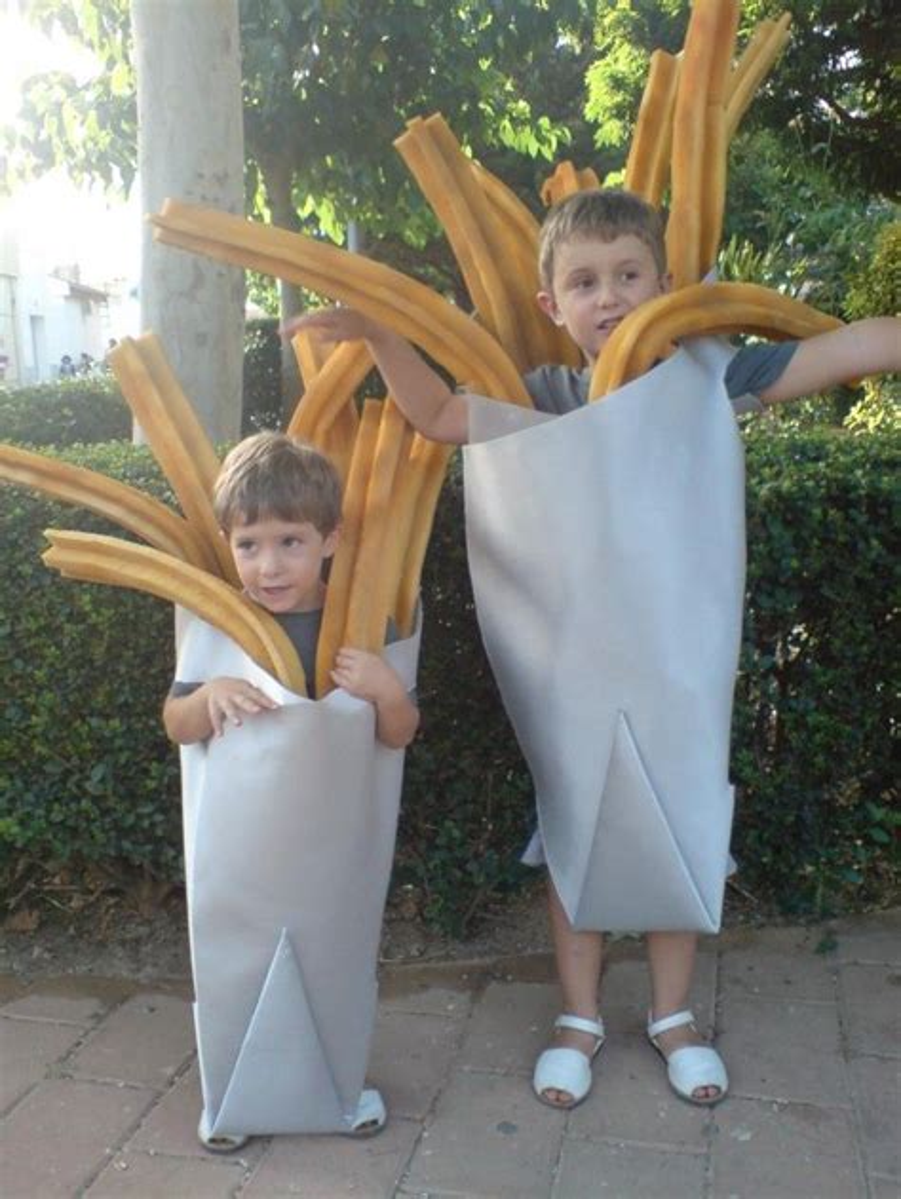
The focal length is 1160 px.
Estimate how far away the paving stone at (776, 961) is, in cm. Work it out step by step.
Edge pixels: (715, 967), (837, 967)
Physical size ≈ 30.4 cm
Size in the image = 837 − 715 = 122 px
Distance from the camera = focal length × physical size ÷ size in the image = 1160 × 30.4 ÷ 122 = 289.0 cm
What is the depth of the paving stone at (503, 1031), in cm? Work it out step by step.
Edge pixels: (466, 1032), (551, 1032)
Physical size ≈ 19.8 cm
Size in the image = 551 − 466 = 85 px
Distance from the camera = focal length × physical size ÷ size in the image = 1160 × 19.8 ÷ 85 = 270.2 cm
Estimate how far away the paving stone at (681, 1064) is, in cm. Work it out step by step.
Edge pixels: (574, 1061), (725, 1065)
Physical size ≈ 30.9 cm
Size in the image = √((725 − 574)² + (1065 − 1061)²) = 151 px
Distance from the camera = focal length × physical size ÷ size in the image = 1160 × 30.9 ÷ 151 = 237.4 cm
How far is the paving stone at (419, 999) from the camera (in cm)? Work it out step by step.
Edge pixels: (379, 998), (471, 1002)
Physical size ≈ 22.3 cm
Size in the image = √((471 − 379)² + (1002 − 998)²) = 92 px
Distance from the camera = focal length × physical size ÷ size in the image = 1160 × 22.3 ÷ 92 = 281.2 cm
